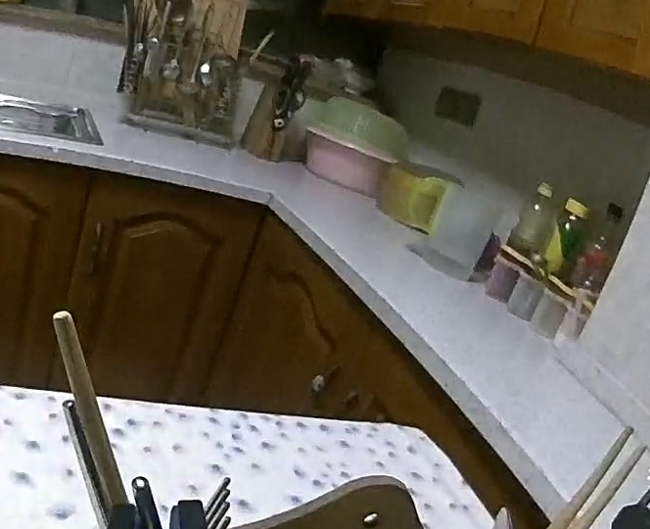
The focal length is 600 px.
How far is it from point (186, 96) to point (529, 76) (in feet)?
2.771

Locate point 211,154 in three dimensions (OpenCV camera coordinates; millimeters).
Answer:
(-262, -269, 1432)

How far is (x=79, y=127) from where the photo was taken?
1.233m

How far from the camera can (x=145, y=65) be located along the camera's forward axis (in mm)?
1368

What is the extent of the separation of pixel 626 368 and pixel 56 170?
1028 mm

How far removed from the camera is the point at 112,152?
3.651 feet

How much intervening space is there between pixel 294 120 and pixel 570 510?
5.034 ft

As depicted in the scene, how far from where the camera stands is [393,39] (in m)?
1.950

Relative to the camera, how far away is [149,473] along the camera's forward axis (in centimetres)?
40.4

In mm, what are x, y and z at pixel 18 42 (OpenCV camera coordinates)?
(-743, -610, 1354)

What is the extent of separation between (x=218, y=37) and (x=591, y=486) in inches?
56.29

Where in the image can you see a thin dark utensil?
[144, 508]

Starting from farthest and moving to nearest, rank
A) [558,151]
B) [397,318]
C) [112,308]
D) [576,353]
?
[558,151] → [112,308] → [576,353] → [397,318]

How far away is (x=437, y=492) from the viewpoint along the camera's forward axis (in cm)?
53.3

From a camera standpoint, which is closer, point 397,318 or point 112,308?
point 397,318

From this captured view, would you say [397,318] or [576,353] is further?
[576,353]

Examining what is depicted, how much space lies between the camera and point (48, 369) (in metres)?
1.179

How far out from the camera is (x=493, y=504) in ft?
1.949
